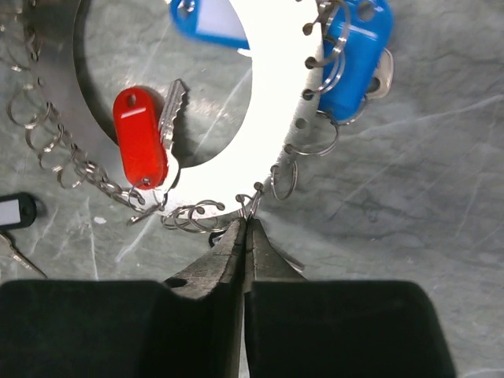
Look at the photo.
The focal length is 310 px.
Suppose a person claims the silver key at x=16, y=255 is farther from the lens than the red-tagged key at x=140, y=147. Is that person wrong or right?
right
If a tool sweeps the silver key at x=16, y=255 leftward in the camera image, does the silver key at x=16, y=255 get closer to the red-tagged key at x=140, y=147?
no
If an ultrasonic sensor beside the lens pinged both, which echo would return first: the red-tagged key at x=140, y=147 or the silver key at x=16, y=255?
the red-tagged key
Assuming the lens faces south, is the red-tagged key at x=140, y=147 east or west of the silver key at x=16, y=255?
west
